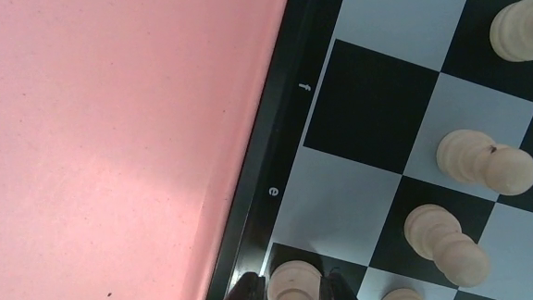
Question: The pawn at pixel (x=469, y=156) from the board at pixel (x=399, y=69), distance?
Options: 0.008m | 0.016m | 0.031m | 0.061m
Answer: 0.031m

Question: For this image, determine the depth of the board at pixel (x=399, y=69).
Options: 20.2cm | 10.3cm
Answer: 10.3cm

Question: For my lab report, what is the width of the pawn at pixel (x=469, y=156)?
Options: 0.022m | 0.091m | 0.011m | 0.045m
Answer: 0.011m

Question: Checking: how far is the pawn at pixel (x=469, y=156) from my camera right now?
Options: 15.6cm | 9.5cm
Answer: 9.5cm

